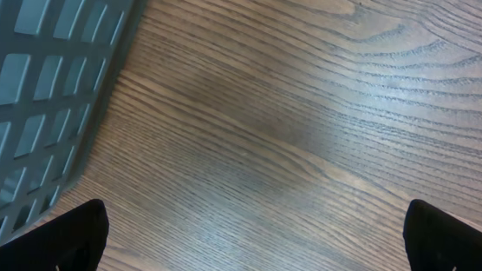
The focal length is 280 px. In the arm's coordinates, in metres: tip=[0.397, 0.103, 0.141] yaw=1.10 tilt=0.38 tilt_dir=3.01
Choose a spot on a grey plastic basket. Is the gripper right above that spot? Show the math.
Grey plastic basket: at (58, 7)
Spot straight below the gripper: (273, 138)
Gap right in the image ≈ -0.105 m
Gap up in the image ≈ 0.082 m
Image right, in the arm's axes = (cos(yaw), sin(yaw)) = (cos(1.10), sin(1.10)) = (0.454, 0.891)
Image up, in the arm's axes = (-sin(yaw), cos(yaw)) = (-0.891, 0.454)
Move = gap right · image right + gap up · image up = -0.105 · (0.454, 0.891) + 0.082 · (-0.891, 0.454) = (-0.121, -0.056) m
Goal = tip + move = (0.397, 0.103) + (-0.121, -0.056) = (0.276, 0.047) m
Length of the move = √((-0.121)² + (-0.056)²) = 0.133 m
Lined up (within 0.02 m)? 0.133 ≥ 0.02, so no
